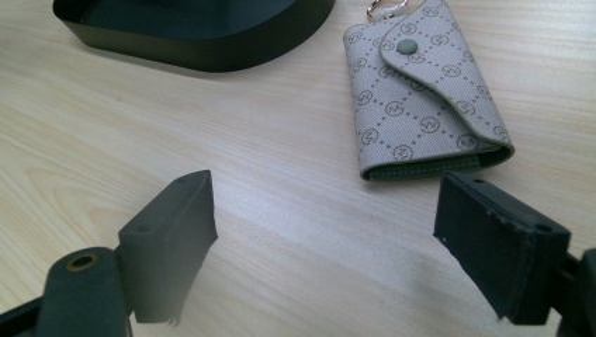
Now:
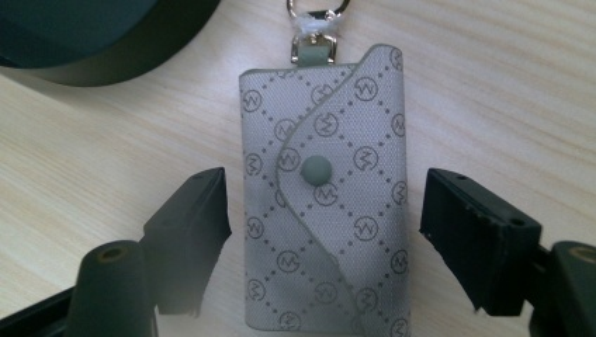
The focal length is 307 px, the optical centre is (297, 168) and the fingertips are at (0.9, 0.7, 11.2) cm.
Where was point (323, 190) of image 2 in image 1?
[414, 56]
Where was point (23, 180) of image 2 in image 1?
[179, 126]
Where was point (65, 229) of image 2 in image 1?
[207, 152]
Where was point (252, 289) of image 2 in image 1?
[366, 138]
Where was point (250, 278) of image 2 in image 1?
[365, 130]
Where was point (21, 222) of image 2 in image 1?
[171, 152]
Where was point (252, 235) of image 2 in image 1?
[363, 103]
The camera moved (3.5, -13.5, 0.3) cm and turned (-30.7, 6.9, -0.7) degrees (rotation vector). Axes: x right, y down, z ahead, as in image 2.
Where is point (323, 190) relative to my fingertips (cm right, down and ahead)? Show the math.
Same point in image 1: (414, 56)
Lens distortion: small
With the camera's turn undone = (414, 56) rotated by (30.7, -6.9, 0.7) degrees = (419, -190)
Parallax in y = -190 − 190 = -380 px
Pixels from centre = -190 − 168 = -358 px
Depth = (focal length × move down − pixels from centre × move ahead) / parallax = (307 × (-13.5) − (-358) × 0.3) / (-380) = (-4144.5 − (-107.4)) / (-380) = -4037.1 / (-380) = 10.6 cm
Right of the camera = (x − centre x) × depth / focal length = (323 − 297) × 10.6 / 307 = 0.9 cm
Down from the camera = (y − centre y) × depth / focal length = (190 − 168) × 10.6 / 307 = 0.8 cm
Offset = (right, down, depth) − fingertips = (0.9, 0.8, 10.6) − (0.9, 0.7, 11.2) = (0.0, 0.1, -0.6) cm
Would closing now pinch that exact spot? yes
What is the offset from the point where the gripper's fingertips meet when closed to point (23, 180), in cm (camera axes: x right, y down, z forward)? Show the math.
Same point in image 1: (179, 126)
Lens distortion: small
With the camera's turn undone = (179, 126) rotated by (30.7, -6.9, 0.7) degrees = (94, -90)
Parallax in y = -90 − 180 = -270 px
Pixels from centre = -90 − 168 = -258 px
Depth = (focal length × move down − pixels from centre × move ahead) / parallax = (307 × (-13.5) − (-258) × 0.3) / (-270) = (-4144.5 − (-77.4)) / (-270) = -4067.1 / (-270) = 15.1 cm
Right of the camera ≈ -13.7 cm
Down from the camera ≈ 0.6 cm
Offset = (right, down, depth) − fingertips = (-13.7, 0.6, 15.1) − (0.9, 0.7, 11.2) = (-14.6, -0.1, 3.9) cm
Would closing now pinch that exact spot? no
